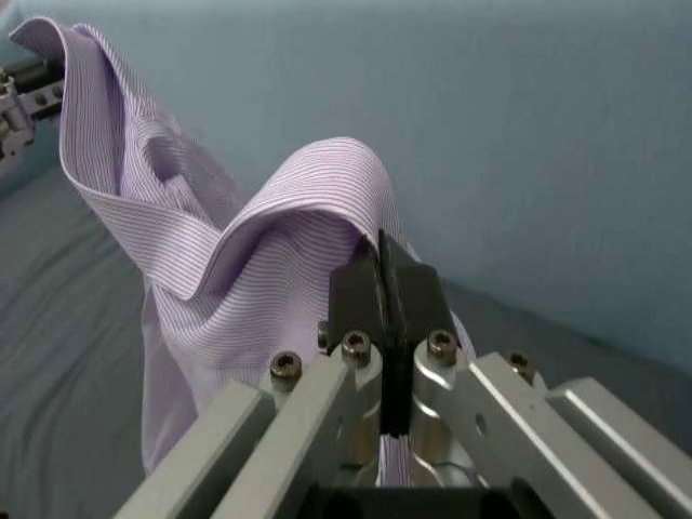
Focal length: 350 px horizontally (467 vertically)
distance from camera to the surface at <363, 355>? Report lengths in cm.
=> 8.9
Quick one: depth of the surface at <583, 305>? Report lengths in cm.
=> 52.8
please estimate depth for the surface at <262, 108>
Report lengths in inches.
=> 27.9
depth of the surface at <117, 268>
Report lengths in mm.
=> 777
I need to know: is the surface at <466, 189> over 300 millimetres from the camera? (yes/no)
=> yes
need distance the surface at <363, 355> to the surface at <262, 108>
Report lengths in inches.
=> 27.2
